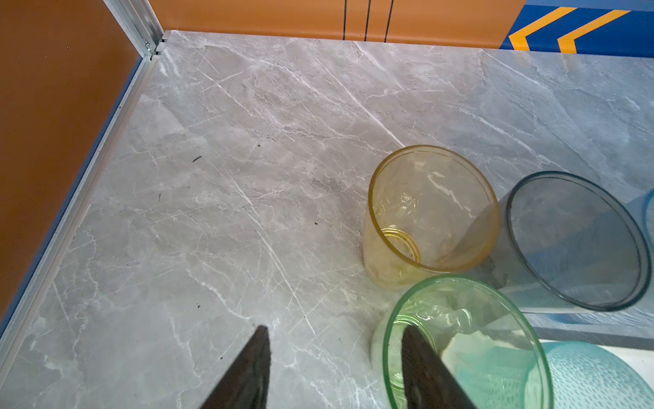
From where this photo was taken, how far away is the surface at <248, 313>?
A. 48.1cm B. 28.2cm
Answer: B
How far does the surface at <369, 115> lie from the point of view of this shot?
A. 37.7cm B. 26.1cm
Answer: A
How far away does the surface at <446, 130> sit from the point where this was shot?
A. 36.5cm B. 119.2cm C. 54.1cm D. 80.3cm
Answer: A
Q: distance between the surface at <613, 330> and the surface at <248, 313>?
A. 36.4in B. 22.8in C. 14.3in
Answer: C
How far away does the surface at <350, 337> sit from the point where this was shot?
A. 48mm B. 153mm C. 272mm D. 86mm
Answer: C
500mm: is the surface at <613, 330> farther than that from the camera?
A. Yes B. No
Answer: B
